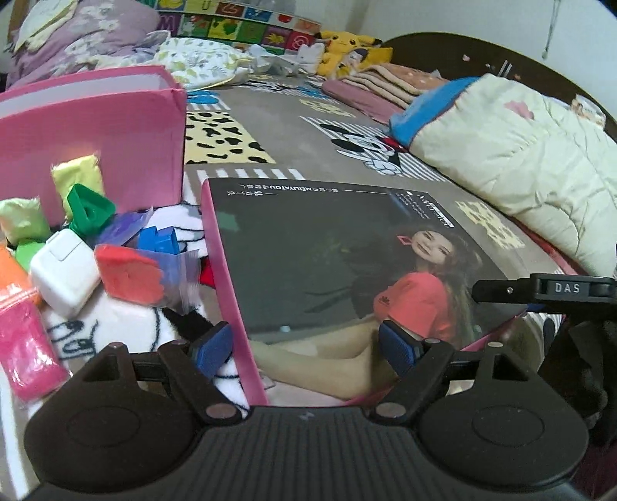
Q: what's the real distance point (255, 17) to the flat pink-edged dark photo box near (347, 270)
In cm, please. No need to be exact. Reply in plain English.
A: Straight-line distance, point (255, 17) to the flat pink-edged dark photo box near (347, 270): 179 centimeters.
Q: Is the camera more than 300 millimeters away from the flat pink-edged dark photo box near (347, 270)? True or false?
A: False.
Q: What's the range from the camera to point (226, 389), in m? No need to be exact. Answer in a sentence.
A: Looking through the camera, point (226, 389) is about 0.14 meters away.
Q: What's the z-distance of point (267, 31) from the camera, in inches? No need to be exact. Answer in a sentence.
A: From the lens, point (267, 31) is about 53 inches away.
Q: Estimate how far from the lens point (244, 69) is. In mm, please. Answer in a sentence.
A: The distance between the lens and point (244, 69) is 779 millimeters.
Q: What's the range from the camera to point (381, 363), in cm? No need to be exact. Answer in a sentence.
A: Point (381, 363) is at a depth of 14 centimeters.
